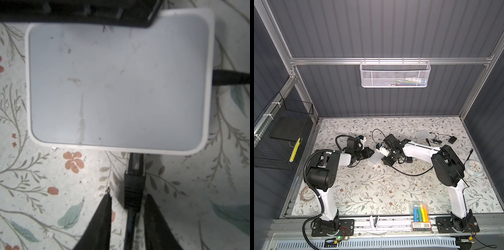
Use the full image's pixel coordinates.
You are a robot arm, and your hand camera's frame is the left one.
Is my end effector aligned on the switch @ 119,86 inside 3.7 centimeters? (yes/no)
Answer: no
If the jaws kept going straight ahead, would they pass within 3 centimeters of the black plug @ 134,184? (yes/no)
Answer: yes
